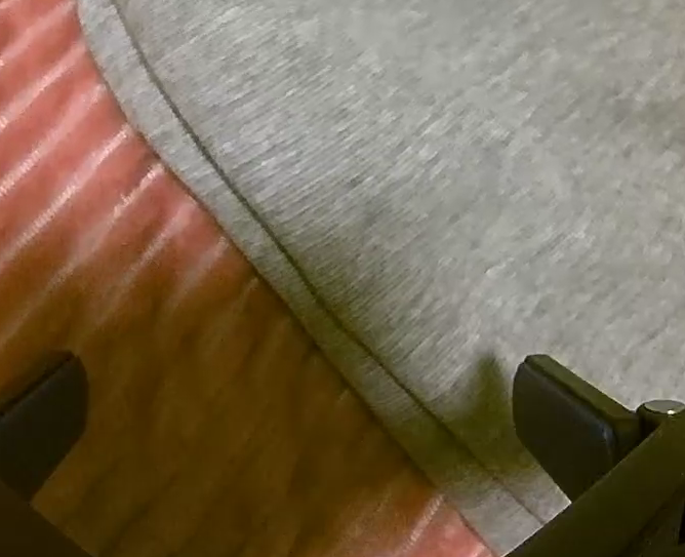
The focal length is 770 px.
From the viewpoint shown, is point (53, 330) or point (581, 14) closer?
point (53, 330)

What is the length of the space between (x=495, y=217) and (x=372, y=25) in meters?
0.06

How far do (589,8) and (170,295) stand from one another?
0.16 metres

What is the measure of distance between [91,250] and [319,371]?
6.5 cm

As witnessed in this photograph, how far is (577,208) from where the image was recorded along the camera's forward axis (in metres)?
0.22

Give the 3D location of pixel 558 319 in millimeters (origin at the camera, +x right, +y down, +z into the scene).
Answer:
(62, 13, 213)

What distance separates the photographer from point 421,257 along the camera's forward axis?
0.20 m

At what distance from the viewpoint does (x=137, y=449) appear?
17.6 cm

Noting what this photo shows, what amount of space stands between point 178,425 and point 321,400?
37mm

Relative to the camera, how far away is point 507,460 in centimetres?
20.1

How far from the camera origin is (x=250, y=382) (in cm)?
18.8

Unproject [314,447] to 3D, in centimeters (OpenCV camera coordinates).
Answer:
(-0.7, 4.3, 19.0)

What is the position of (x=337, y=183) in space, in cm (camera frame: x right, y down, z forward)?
(-0.1, -2.4, 19.0)

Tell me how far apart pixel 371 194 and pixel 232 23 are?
56 mm

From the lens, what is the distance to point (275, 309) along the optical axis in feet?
0.64

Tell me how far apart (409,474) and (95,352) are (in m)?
0.09

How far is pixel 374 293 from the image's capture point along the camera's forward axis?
0.635ft

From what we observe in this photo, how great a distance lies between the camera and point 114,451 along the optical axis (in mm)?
174

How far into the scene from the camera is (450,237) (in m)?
0.20
